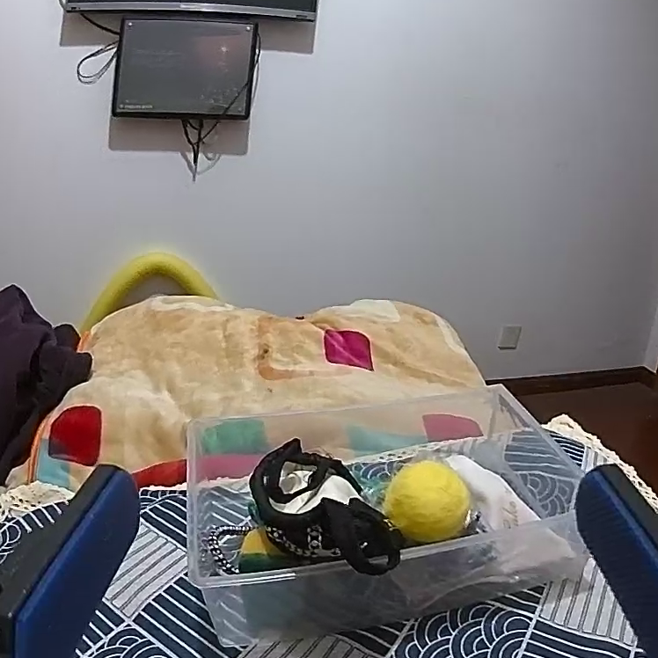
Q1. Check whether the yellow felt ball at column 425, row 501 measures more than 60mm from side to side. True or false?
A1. false

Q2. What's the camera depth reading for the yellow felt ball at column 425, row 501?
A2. roughly 283mm

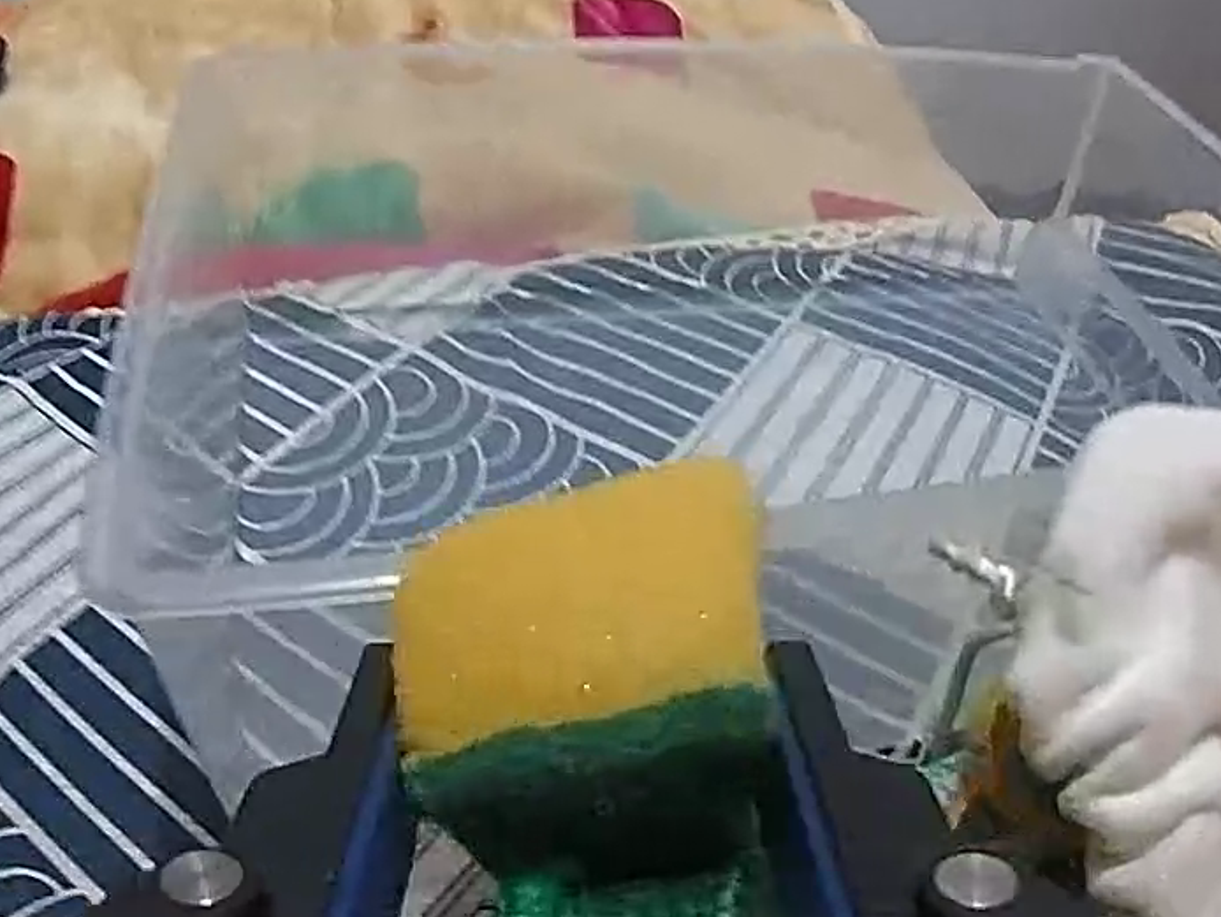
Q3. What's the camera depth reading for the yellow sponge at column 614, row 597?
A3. roughly 99mm

